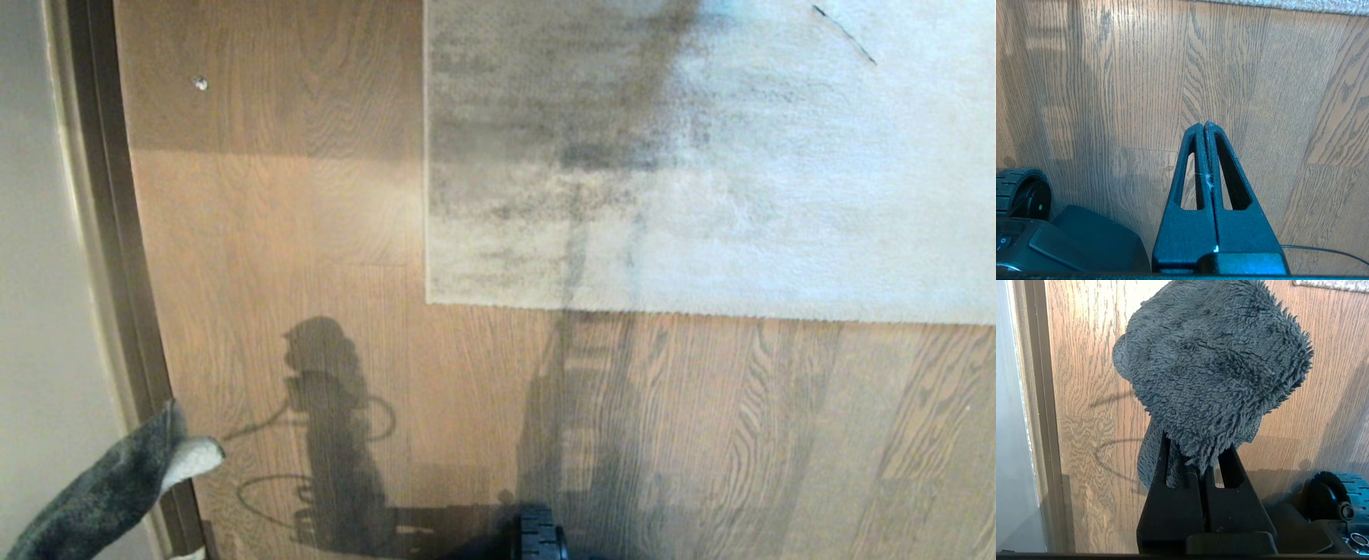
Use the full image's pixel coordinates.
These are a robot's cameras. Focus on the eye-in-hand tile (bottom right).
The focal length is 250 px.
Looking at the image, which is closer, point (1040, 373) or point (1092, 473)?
point (1040, 373)

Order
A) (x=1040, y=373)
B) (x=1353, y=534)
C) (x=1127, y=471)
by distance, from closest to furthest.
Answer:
(x=1353, y=534) → (x=1040, y=373) → (x=1127, y=471)

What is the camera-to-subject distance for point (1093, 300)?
1.359 feet

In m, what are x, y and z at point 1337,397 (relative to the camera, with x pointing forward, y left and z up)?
(0.500, -0.297, 0.043)

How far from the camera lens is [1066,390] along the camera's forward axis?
1.547 feet

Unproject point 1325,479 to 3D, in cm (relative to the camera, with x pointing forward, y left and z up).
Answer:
(51.7, -28.5, -11.8)

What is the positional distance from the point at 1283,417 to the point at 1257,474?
0.139 m

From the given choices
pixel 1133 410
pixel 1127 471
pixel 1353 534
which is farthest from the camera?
pixel 1127 471

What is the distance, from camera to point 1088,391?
1.558 feet

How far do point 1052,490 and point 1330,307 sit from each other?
618mm

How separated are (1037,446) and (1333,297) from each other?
1.858ft

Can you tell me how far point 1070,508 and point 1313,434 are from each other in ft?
1.848

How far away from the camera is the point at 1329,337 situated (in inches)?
17.89

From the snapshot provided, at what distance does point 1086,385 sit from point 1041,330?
0.380 ft

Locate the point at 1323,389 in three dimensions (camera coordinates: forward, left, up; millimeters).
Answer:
(492, -266, 57)

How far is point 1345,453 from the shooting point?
0.549 meters

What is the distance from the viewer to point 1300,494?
1.922ft

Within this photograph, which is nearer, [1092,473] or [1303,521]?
[1303,521]

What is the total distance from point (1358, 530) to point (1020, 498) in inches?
21.38

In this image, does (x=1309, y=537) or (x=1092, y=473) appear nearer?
(x=1309, y=537)

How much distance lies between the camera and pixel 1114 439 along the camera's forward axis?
51.8 centimetres

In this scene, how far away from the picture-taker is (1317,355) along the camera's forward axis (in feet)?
1.528

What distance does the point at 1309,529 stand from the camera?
0.390 meters
